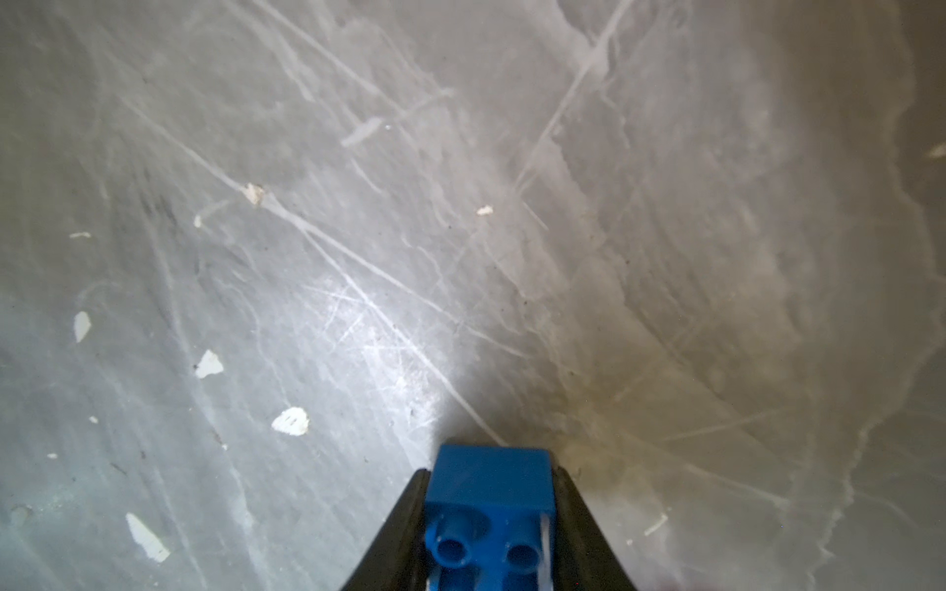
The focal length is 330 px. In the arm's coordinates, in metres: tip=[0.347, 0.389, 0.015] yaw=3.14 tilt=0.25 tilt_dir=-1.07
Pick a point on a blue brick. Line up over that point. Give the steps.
Blue brick: pixel (490, 490)
Going straight down, the gripper lands at: (484, 486)
Error right in the picture: about 0.003 m
Error up in the picture: about 0.010 m
Picture right, in the arm's axes = (cos(yaw), sin(yaw)) = (cos(3.14), sin(3.14)) = (-1.000, 0.002)
Picture up, in the arm's axes = (-sin(yaw), cos(yaw)) = (-0.002, -1.000)
Move = error right * picture right + error up * picture up = 0.003 * (-1.000, 0.002) + 0.010 * (-0.002, -1.000) = (-0.003, -0.010) m
New position = tip + move = (0.347, 0.389) + (-0.003, -0.010) = (0.344, 0.379) m
Length of the move = sqrt((-0.003)^2 + (-0.010)^2) = 0.010 m
Lined up before the move (within 0.02 m)? 0.010 < 0.02, so yes
